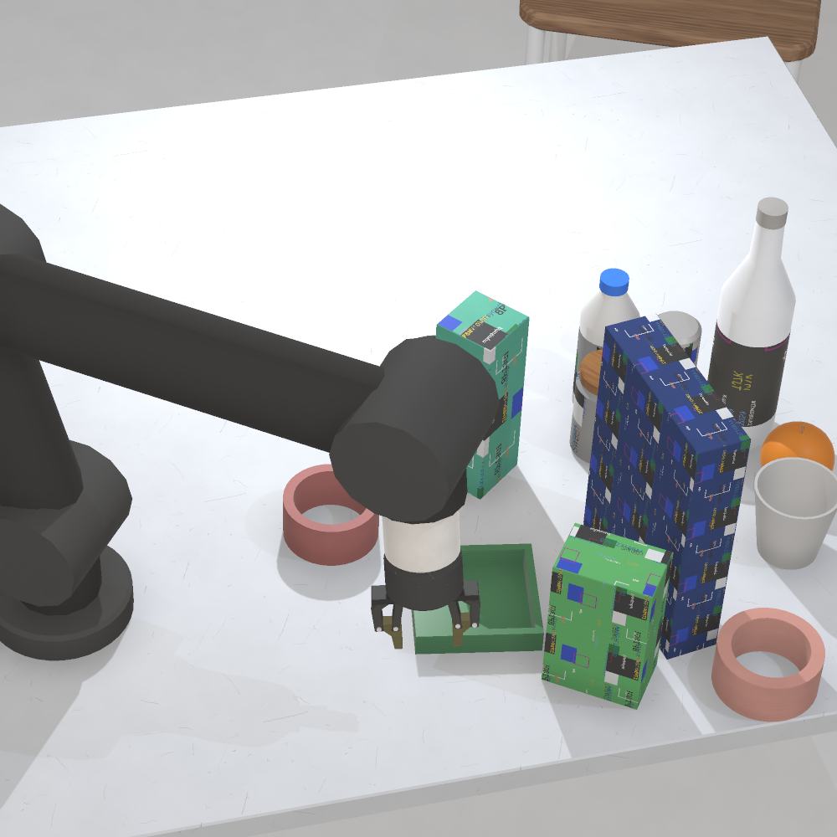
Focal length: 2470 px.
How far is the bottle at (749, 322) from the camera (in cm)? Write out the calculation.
Real span ≈ 7.4 cm
Edges: (718, 317), (790, 330)
Span in the image = √((790 − 718)² + (330 − 317)²) = 73 px
Distance from the camera = focal length × real span / span in the image = 2470 × 7.4 / 73 = 250.4 cm
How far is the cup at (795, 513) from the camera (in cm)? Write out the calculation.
Real span ≈ 11.2 cm
Edges: (795, 457), (795, 568)
Span in the image = 568 − 457 = 111 px
Distance from the camera = focal length × real span / span in the image = 2470 × 11.2 / 111 = 249.2 cm
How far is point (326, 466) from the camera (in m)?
2.502
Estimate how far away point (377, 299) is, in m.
2.772
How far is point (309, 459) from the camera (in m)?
2.578
